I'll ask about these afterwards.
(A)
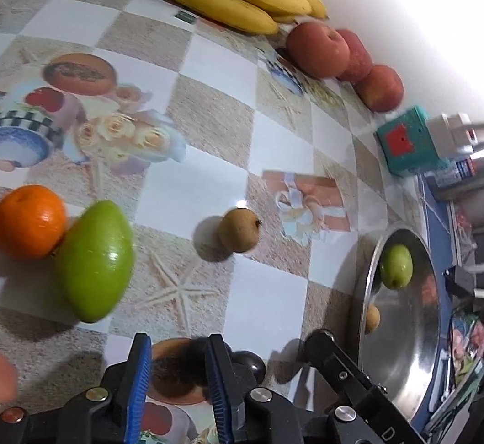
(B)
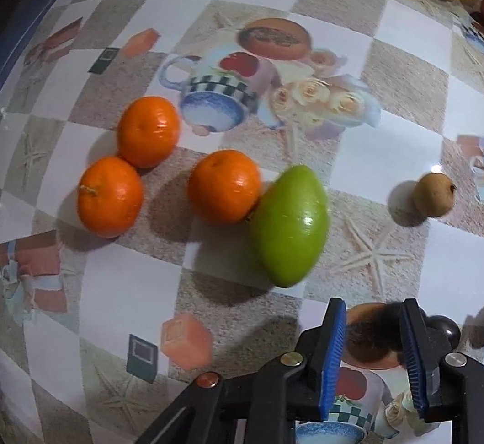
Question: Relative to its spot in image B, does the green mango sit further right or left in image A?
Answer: Left.

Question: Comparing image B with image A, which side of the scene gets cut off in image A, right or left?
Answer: Left.

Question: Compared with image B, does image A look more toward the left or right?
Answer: Right.

